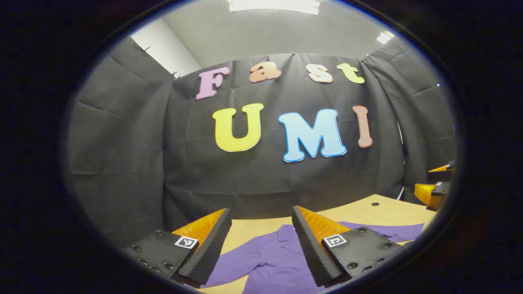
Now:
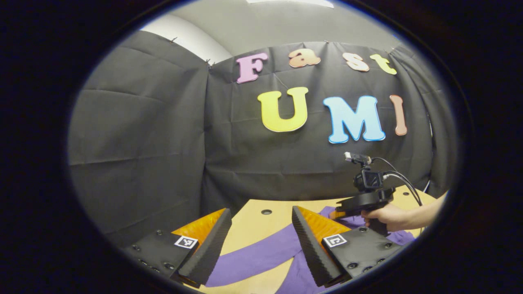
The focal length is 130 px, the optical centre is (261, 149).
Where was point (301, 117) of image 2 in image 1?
[254, 136]
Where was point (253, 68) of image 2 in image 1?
[213, 84]
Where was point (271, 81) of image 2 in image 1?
[228, 97]
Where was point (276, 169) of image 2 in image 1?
[230, 189]
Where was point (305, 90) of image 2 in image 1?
[261, 106]
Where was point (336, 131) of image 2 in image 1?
[291, 149]
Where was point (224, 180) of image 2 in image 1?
[183, 200]
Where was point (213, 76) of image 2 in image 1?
[175, 91]
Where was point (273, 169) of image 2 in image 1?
[228, 189]
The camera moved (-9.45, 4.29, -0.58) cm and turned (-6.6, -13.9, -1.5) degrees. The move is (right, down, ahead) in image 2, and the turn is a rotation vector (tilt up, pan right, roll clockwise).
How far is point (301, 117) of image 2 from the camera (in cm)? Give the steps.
Match in image 1: (254, 136)
Lens distortion: too large to triangulate
Depth ≈ 72.9 cm
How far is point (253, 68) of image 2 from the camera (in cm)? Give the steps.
Match in image 1: (213, 84)
Lens distortion: too large to triangulate
Depth ≈ 91.6 cm
